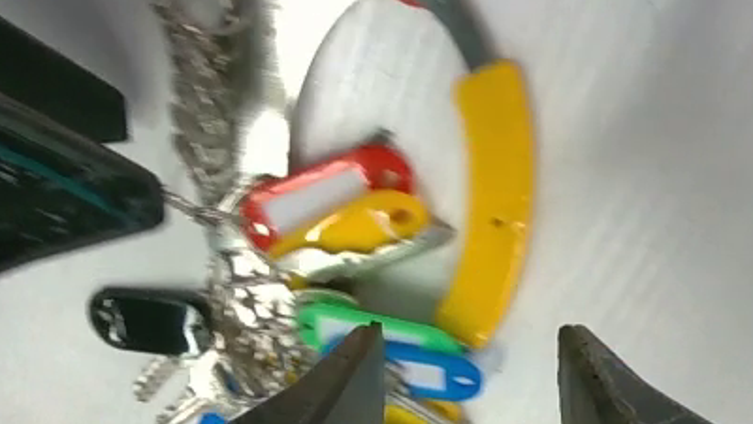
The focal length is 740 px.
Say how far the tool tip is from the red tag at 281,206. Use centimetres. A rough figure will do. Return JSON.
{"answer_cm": 8}
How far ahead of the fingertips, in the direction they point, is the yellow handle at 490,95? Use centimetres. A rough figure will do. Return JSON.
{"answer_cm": 7}
